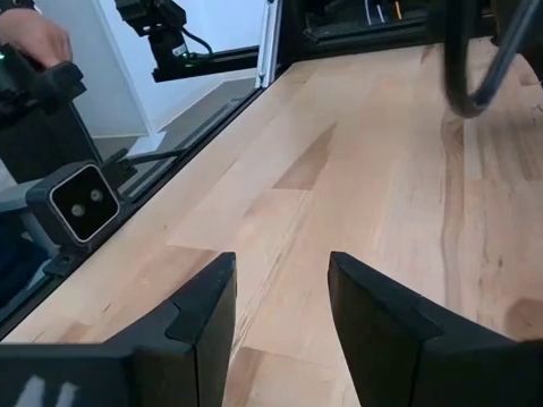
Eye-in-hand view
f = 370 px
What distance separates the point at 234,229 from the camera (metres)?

about 0.239 m

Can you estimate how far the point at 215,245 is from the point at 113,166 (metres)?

about 0.114 m

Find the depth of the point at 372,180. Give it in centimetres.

about 25.2 cm

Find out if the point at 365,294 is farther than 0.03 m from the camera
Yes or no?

yes

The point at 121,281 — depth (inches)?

about 8.6 in

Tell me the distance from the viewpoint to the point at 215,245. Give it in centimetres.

about 22.9 cm

